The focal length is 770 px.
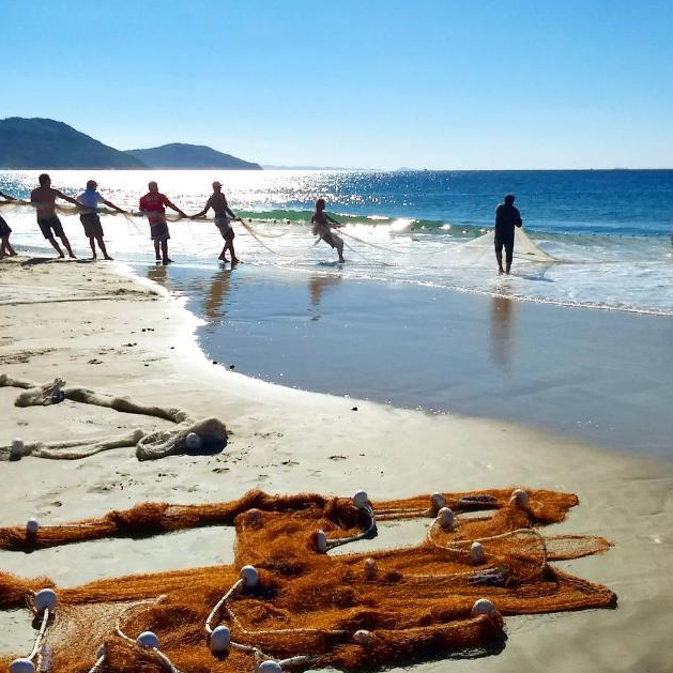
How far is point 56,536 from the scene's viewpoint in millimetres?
3975

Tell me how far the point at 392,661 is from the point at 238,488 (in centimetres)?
189

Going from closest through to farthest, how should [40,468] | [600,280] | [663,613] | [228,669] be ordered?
[228,669], [663,613], [40,468], [600,280]

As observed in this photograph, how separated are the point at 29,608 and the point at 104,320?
23.6ft

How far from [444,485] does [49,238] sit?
52.3ft

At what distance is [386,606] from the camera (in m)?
3.46

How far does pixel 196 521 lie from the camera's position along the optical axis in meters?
4.26

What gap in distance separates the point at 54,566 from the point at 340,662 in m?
1.58

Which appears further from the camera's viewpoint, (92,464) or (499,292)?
(499,292)

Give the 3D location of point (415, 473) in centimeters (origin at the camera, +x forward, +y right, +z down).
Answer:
(515, 52, 90)

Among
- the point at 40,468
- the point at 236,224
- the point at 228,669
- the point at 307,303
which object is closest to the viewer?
the point at 228,669

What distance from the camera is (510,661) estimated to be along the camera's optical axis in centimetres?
319

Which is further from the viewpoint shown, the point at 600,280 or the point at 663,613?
the point at 600,280

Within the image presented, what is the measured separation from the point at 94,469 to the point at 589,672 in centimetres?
320

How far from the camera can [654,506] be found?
15.5ft

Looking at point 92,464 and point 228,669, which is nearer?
point 228,669

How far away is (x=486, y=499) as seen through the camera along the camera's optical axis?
15.4ft

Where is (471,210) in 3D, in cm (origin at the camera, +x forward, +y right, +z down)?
(5818, 1007, -952)

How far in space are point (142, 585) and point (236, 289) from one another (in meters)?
10.7

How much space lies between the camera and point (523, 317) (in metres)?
11.6

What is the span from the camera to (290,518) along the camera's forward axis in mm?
4251

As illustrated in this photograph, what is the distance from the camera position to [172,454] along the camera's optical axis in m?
5.28

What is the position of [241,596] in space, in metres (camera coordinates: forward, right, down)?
(3.48, -0.43, 1.17)
